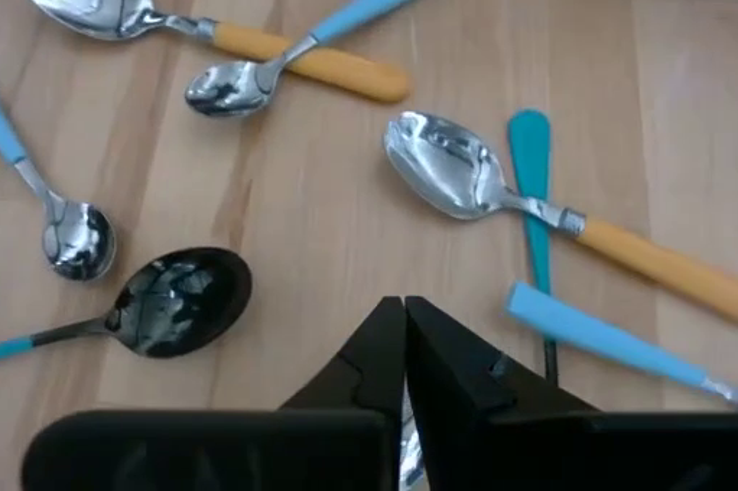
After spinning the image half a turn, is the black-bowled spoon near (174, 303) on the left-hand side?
no
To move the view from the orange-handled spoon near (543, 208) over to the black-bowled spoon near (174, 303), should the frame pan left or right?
left
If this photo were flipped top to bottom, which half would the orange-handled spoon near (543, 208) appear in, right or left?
right
